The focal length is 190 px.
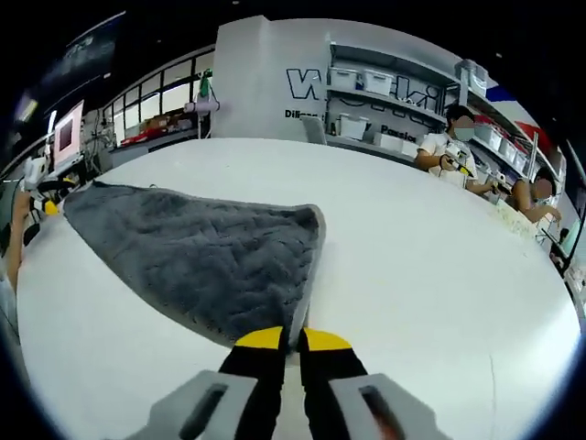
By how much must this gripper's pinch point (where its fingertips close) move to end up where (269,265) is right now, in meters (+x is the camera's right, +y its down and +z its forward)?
(-0.031, -0.032, 0.023)

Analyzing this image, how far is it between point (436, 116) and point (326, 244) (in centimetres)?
211.0

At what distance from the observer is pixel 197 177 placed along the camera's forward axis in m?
0.385

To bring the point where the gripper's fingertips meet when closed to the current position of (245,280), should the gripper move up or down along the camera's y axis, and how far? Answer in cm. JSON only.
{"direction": "up", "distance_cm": 2.1}

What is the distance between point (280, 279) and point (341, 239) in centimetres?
11.5

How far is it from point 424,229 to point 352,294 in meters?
0.212

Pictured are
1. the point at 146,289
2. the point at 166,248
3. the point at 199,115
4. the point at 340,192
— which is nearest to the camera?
the point at 146,289

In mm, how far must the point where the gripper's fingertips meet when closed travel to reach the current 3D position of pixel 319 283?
45

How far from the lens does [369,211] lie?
299mm

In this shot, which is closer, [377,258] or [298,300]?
[298,300]

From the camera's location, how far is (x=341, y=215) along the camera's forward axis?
0.276m

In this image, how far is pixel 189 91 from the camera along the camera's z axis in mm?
2442

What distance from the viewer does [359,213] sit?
0.289 m

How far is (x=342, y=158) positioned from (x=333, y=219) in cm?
48.6

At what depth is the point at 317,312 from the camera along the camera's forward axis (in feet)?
0.475

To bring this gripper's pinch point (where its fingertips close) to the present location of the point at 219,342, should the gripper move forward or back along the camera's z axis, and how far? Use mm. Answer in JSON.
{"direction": "back", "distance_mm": 20}

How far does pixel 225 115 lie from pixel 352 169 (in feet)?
8.329

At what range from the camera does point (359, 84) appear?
1.467 m

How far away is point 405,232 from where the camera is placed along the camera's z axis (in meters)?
0.256

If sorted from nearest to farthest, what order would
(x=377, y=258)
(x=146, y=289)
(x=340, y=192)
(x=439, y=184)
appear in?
(x=146, y=289)
(x=377, y=258)
(x=340, y=192)
(x=439, y=184)

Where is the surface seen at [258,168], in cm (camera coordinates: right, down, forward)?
(-8.7, -16.7, 44.9)

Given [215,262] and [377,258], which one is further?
[377,258]

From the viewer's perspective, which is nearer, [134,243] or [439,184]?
[134,243]

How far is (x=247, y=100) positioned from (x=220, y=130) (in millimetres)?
595

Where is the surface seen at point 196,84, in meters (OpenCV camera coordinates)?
(-1.780, -2.759, 2.347)

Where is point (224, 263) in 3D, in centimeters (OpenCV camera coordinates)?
(-5.7, 2.3, 15.2)

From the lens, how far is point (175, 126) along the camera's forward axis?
1951 millimetres
